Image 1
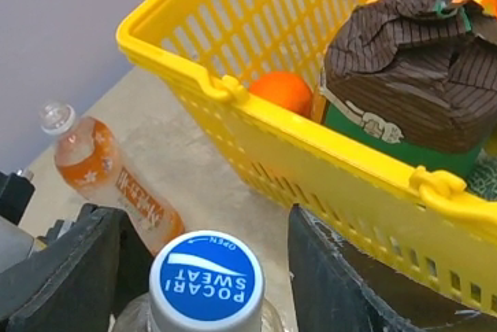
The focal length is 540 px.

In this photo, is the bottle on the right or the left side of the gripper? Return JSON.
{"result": "left"}
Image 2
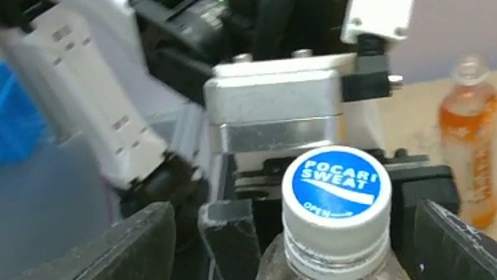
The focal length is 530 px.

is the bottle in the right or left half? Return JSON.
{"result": "right"}
